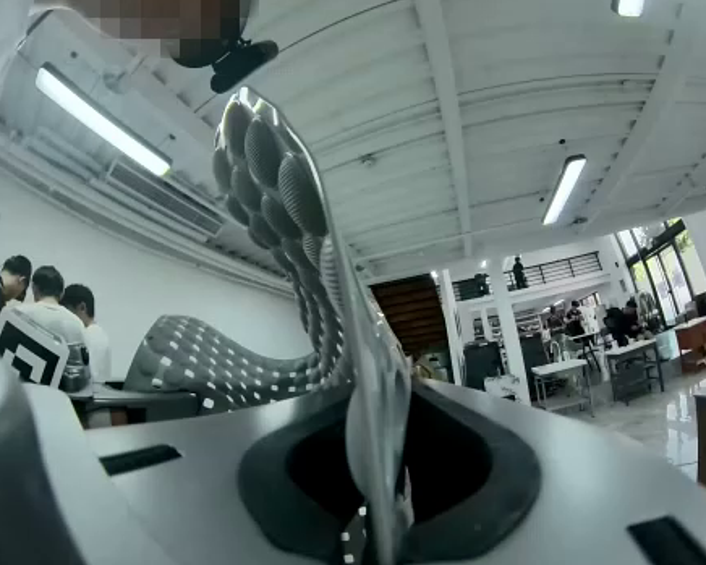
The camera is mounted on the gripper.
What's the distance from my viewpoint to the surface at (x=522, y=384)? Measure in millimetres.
2448
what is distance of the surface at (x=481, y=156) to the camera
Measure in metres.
1.708
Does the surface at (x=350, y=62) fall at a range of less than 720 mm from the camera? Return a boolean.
false
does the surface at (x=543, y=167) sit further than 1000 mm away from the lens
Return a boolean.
true
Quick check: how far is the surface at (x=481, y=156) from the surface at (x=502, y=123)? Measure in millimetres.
345
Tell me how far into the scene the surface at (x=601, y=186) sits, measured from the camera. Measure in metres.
1.665
